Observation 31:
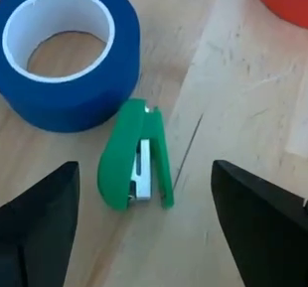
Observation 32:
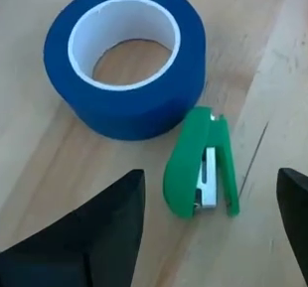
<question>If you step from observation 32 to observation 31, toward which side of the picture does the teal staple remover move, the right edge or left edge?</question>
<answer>Left edge</answer>
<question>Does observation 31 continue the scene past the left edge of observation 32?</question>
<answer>No</answer>
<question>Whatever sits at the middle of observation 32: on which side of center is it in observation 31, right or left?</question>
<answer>Left</answer>
